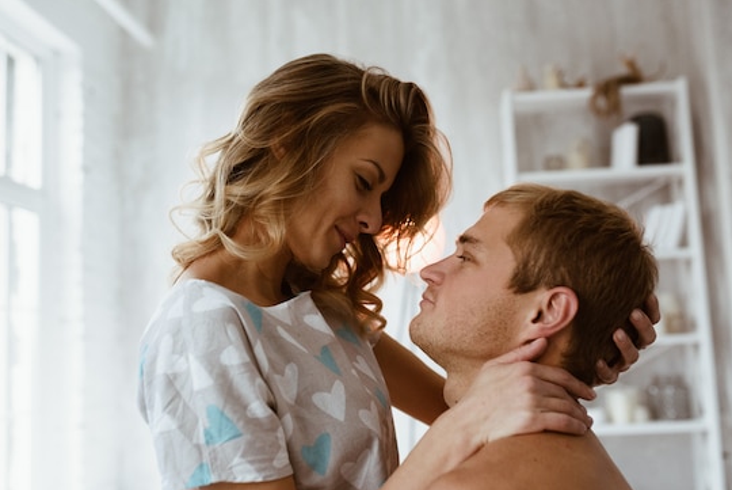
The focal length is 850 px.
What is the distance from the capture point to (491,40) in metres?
4.63

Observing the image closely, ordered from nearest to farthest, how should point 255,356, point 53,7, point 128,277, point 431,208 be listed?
point 255,356 < point 431,208 < point 53,7 < point 128,277

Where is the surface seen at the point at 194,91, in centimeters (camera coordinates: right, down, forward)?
(-97, -86, 476)

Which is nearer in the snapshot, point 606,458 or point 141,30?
point 606,458

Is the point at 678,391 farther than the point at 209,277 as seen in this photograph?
Yes

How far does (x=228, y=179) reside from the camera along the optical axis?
1.58m

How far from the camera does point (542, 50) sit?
4610mm

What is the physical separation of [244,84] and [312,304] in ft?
11.0

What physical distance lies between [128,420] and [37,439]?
73 cm

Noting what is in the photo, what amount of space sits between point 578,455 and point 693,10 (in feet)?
12.7

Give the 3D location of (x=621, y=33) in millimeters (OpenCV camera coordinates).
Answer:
(1381, -1143, 4586)

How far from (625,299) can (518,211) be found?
0.24 m

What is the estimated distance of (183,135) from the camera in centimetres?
475

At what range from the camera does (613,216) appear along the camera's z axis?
1.48 meters

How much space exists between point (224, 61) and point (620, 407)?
9.14 ft

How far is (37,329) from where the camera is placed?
389 centimetres

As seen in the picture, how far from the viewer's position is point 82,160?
13.6 ft

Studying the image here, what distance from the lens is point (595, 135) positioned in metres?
4.51

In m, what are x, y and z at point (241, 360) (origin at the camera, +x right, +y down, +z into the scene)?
(-0.19, 0.17, 1.28)

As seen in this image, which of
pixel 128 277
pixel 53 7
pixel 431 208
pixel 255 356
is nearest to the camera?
pixel 255 356

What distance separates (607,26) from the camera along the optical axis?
460 centimetres

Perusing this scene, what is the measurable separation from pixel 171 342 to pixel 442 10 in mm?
3761

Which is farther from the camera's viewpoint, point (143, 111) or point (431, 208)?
point (143, 111)
